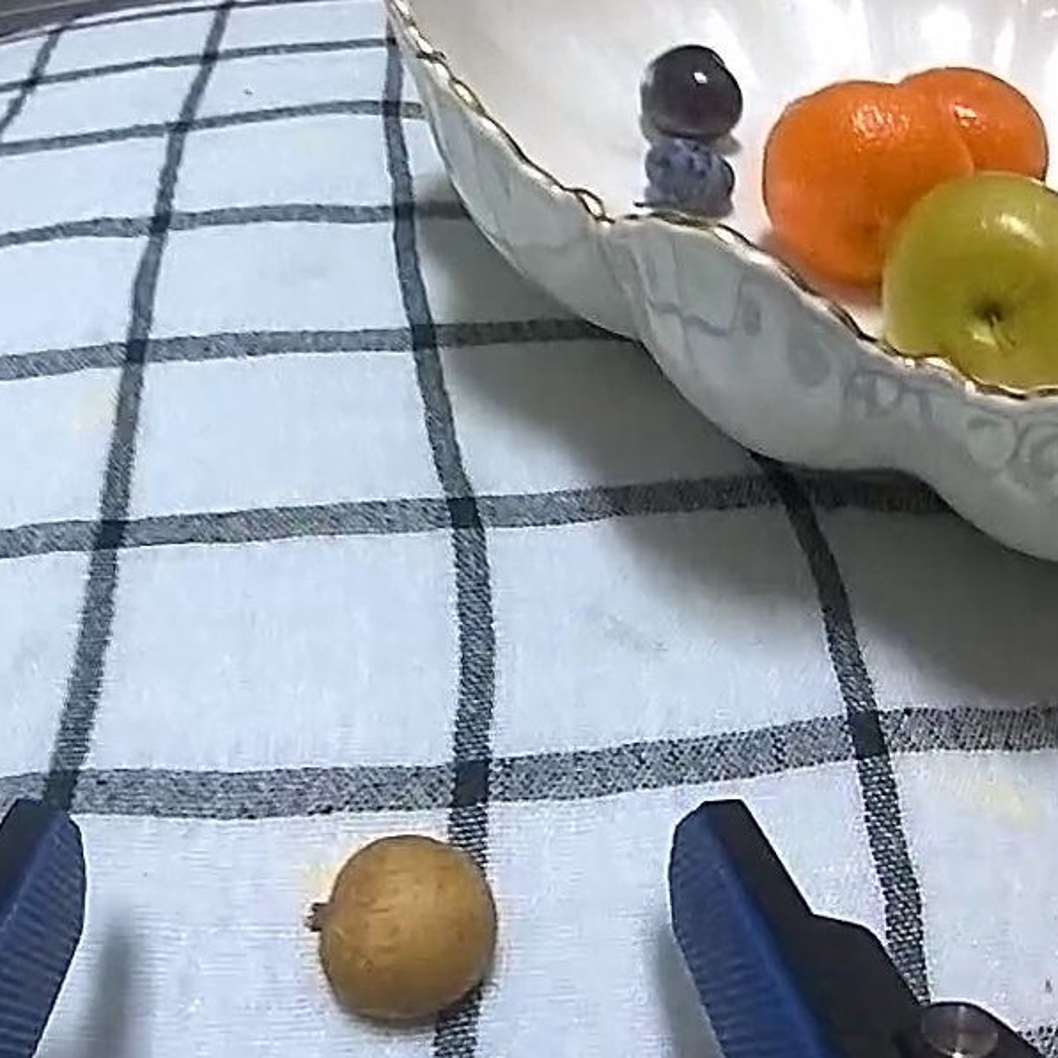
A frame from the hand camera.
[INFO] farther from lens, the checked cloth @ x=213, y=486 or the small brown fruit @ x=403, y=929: checked cloth
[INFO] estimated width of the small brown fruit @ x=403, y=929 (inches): 0.9
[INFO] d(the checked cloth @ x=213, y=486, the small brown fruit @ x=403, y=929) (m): 0.100
